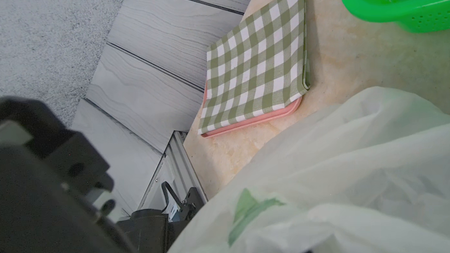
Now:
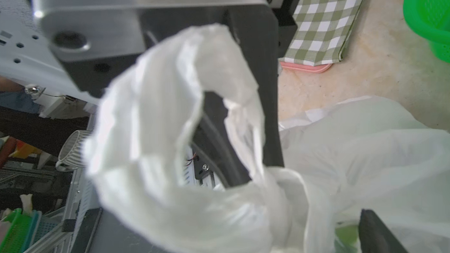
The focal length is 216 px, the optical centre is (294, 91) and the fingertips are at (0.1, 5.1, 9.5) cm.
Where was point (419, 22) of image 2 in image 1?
[368, 7]
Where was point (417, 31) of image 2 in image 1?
[369, 19]
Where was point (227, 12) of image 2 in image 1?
out of view
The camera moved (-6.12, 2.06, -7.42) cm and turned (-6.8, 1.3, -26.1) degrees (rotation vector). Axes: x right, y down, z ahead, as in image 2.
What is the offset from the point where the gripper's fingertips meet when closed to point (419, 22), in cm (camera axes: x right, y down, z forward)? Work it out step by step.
Match in image 1: (368, 7)
Lens distortion: small, but non-square pixels can throw off triangulation
Depth ≈ 26.9 cm
Right of the camera ≈ 15.6 cm
Down from the camera ≈ -8.1 cm
From the fingertips = (right, down, depth) − fingertips = (15.6, -8.1, 26.9) − (0.1, 5.1, 9.5) = (15.5, -13.2, 17.4) cm
Between the fingers? no
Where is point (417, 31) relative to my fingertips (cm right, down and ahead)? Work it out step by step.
Match in image 1: (369, 19)
Lens distortion: small
Without the rotation = (369, 19) rotated by (6.8, -1.3, 26.1) degrees = (397, 32)
Shift in x = 397 − 417 = -20 px
Pixels from centre = 397 − 294 = 103 px
Depth = (focal length × move right − pixels from centre × move ahead) / shift = (216 × (-6.12) − 103 × (-7.42)) / (-20) = (-1321.92 − (-764.26)) / (-20) = -557.66 / (-20) = 27.9 cm
Right of the camera ≈ 15.9 cm
Down from the camera ≈ -7.3 cm
From the fingertips = (right, down, depth) − fingertips = (15.9, -7.3, 27.9) − (0.1, 5.1, 9.5) = (15.8, -12.4, 18.4) cm
Between the fingers? no
